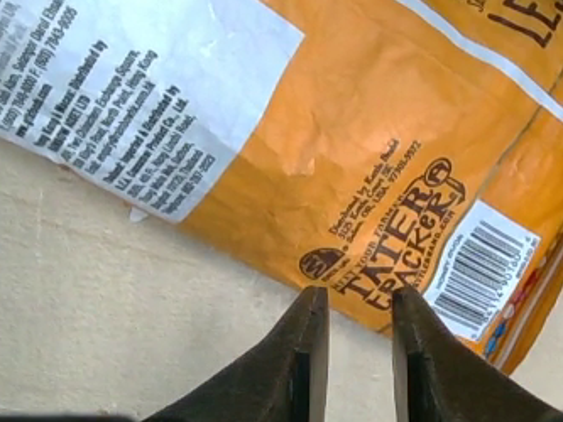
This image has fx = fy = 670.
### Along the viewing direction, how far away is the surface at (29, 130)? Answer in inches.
6.1 inches

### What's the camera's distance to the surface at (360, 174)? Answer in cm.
16.9 centimeters

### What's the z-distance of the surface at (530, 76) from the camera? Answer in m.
0.176 meters

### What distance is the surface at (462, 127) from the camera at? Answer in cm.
17.4 centimeters

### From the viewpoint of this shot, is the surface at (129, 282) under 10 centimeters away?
Nope

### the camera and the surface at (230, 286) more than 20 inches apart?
Nope

